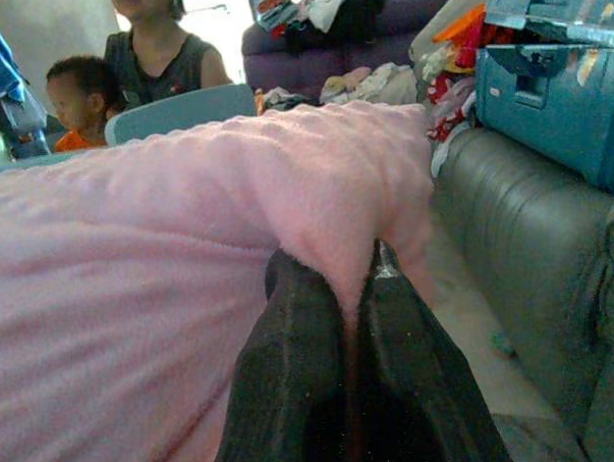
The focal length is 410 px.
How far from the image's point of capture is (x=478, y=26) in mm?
1018

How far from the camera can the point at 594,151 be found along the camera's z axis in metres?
0.577

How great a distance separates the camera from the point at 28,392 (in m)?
0.086

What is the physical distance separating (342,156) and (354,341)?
0.047m

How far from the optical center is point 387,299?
69 millimetres

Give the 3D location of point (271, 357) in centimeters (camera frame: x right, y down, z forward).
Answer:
(-0.5, 1.8, 6.0)

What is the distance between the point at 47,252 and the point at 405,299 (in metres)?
0.097

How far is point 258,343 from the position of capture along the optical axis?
0.063 metres

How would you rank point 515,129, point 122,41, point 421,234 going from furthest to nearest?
point 122,41 > point 515,129 > point 421,234

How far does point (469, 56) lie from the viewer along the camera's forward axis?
3.449ft

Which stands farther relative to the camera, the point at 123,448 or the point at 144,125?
the point at 144,125

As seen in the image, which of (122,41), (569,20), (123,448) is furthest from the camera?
(122,41)

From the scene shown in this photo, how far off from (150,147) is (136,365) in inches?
2.99

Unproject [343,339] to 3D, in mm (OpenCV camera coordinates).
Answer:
(6, 18, 69)

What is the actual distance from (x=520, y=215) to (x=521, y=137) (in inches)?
8.42

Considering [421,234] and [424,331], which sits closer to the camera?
[424,331]

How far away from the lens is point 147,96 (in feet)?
3.774

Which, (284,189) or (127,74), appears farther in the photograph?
(127,74)

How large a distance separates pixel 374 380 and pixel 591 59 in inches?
27.32

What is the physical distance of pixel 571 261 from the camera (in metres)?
0.543

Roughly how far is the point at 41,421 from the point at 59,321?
0.074 feet

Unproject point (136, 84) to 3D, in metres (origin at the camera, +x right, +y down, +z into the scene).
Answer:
(-0.478, -0.411, 1.145)

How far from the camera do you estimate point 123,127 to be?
2.431ft
